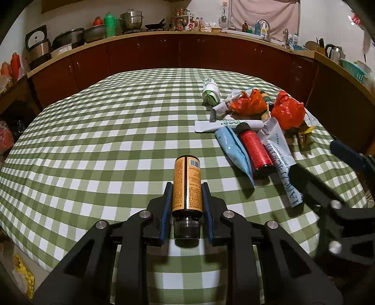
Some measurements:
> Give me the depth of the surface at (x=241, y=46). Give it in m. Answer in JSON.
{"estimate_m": 1.226}
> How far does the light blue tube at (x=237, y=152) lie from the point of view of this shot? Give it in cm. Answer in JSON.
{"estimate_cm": 14.9}
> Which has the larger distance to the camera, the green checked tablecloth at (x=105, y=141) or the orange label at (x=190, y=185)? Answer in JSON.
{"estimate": "green checked tablecloth"}
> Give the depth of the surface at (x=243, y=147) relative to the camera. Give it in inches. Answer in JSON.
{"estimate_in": 6.0}
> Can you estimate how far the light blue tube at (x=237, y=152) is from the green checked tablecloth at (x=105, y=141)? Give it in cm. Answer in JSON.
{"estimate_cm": 16.6}
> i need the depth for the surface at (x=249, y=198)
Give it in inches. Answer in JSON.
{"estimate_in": 4.8}
